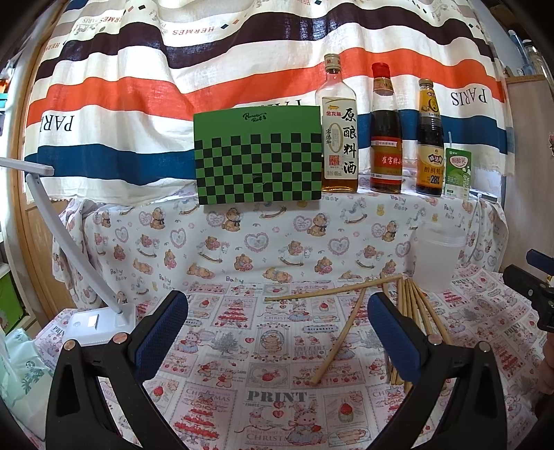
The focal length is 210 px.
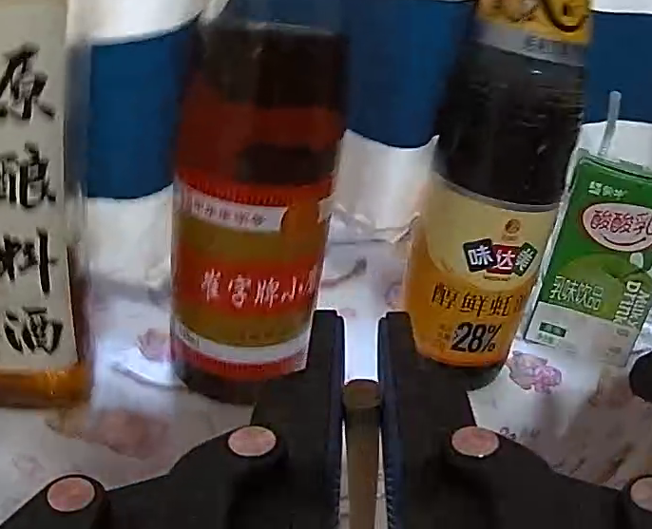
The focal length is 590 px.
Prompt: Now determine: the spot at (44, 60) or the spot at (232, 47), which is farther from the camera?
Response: The spot at (232, 47) is the farther one.

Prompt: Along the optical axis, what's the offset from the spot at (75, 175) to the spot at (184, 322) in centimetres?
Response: Around 4.3 cm deeper.

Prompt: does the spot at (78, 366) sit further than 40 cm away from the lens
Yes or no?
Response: No.

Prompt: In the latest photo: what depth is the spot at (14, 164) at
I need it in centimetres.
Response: About 16.3 cm.

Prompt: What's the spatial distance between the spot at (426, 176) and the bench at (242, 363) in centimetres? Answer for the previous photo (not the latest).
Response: I'd say 42.8 cm.

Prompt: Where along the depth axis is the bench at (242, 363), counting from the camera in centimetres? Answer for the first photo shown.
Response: Roughly 19.1 cm from the viewpoint.

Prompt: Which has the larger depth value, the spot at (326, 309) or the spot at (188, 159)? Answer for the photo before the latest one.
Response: The spot at (188, 159).

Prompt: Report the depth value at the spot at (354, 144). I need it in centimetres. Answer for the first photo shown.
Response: About 31.1 cm.

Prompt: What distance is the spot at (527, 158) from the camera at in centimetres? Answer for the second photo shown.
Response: Maybe 21.6 cm.

